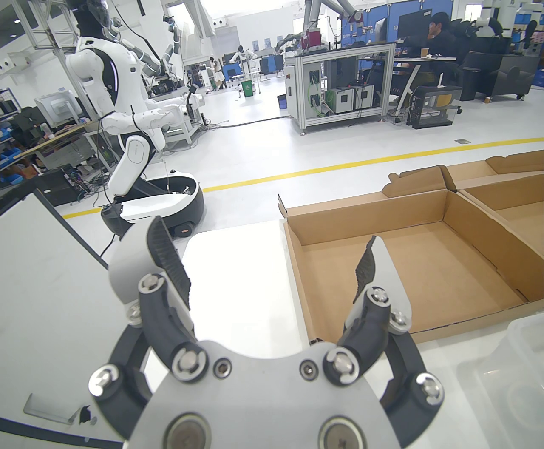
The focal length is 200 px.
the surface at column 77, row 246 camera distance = 46.6 cm
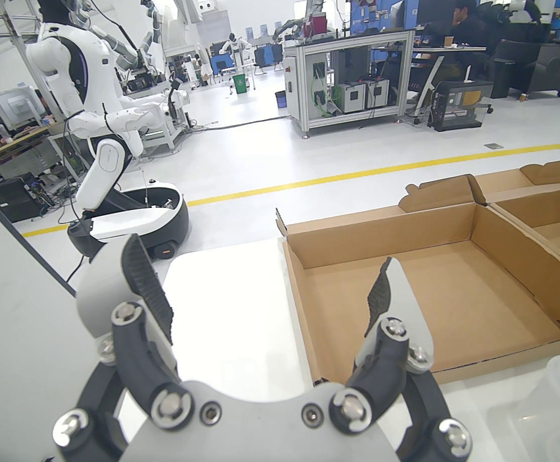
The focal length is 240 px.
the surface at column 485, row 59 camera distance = 260.8 cm
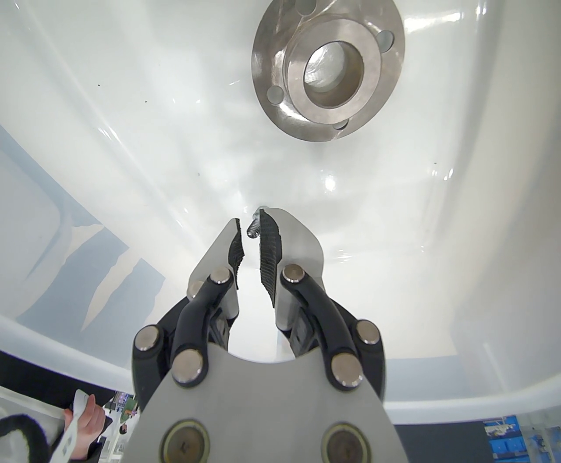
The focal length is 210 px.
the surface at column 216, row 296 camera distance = 7.9 cm
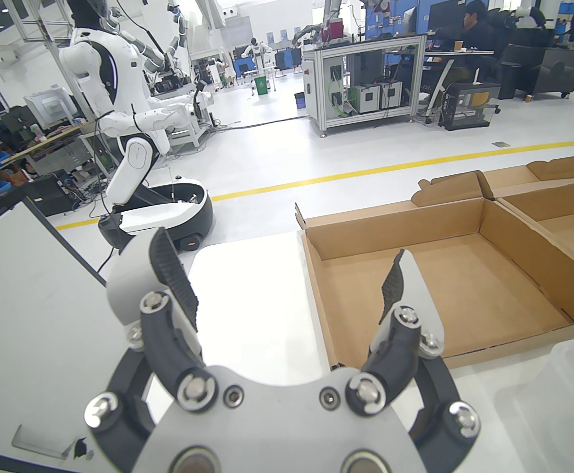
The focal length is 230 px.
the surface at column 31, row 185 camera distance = 222.7 cm
